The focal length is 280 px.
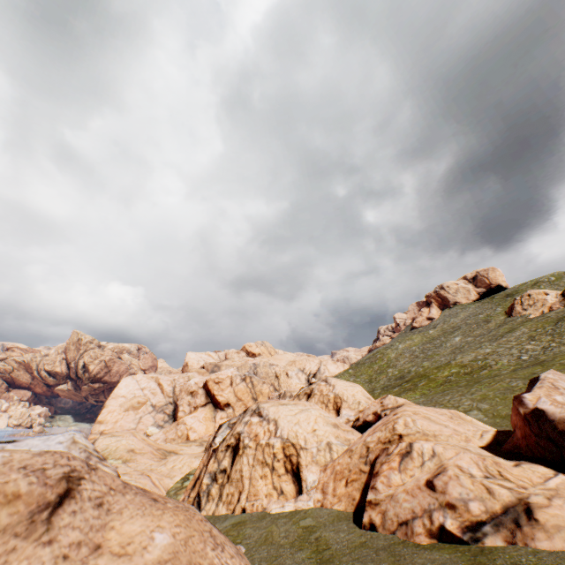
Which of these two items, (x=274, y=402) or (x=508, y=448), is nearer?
(x=508, y=448)

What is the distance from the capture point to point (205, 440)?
4175 cm

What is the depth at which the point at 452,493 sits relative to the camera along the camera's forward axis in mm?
8203

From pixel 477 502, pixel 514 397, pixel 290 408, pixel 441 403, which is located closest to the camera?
pixel 477 502

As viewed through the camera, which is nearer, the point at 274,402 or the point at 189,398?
the point at 274,402

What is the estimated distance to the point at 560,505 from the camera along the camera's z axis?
6781mm

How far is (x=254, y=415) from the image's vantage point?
20688mm

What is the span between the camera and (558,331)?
44.5m

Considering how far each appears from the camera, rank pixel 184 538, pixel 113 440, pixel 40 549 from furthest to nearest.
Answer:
pixel 113 440 > pixel 184 538 > pixel 40 549

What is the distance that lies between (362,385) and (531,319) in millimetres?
38242

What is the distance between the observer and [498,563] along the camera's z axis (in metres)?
5.86

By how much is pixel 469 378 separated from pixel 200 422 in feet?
176

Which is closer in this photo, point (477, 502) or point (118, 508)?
point (477, 502)

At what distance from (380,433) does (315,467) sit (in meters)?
4.46

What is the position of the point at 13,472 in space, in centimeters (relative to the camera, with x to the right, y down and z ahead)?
(-684, 484, 719)

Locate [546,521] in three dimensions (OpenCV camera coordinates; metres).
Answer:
(6.00, 5.42, 6.41)

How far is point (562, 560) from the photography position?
539 centimetres

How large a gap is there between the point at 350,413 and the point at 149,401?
6513 cm

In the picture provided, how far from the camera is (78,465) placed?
8.49 metres

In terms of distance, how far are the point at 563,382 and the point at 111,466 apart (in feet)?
67.2

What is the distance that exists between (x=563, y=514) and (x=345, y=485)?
8.58 metres

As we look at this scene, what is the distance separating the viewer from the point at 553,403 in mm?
9891

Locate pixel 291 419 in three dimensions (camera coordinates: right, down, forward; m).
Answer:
(0.63, 9.29, 19.12)
